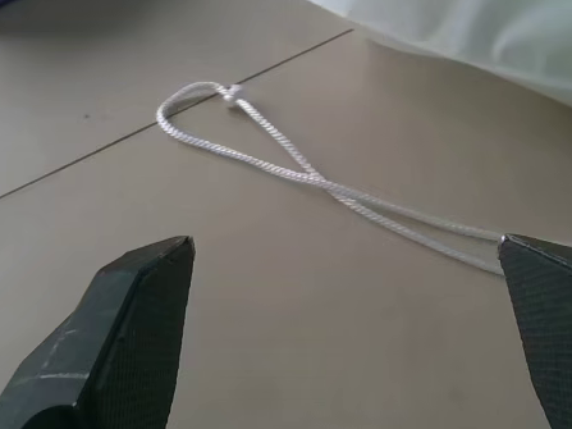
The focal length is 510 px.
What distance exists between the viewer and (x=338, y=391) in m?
0.149

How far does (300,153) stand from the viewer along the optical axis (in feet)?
0.709

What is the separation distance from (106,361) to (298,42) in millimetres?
227

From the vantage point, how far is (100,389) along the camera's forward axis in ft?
0.196

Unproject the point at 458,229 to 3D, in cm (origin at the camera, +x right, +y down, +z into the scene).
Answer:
(6.5, 0.6, 18.9)

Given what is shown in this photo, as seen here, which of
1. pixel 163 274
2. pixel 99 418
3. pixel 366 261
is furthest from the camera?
pixel 366 261

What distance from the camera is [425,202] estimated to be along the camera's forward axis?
7.83 inches

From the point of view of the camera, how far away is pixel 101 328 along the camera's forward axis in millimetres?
65

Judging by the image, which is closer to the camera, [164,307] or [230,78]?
[164,307]

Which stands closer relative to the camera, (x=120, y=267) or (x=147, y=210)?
(x=120, y=267)

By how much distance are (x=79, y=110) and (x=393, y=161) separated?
14.2 centimetres

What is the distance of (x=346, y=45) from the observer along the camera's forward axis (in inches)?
10.32

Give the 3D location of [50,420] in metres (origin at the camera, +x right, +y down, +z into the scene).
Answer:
(-0.026, 0.023, 0.056)

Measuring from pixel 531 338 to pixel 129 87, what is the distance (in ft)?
0.687

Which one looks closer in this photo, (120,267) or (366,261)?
(120,267)

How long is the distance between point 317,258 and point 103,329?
4.94 inches

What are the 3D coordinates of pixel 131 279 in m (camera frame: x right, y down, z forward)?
(-0.022, 0.009, 0.073)

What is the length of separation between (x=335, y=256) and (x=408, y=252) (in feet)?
0.089

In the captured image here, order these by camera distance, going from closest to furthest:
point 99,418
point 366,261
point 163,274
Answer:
point 99,418 < point 163,274 < point 366,261

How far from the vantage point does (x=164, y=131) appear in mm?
225

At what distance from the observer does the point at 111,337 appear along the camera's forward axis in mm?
63

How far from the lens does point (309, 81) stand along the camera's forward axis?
0.246 m
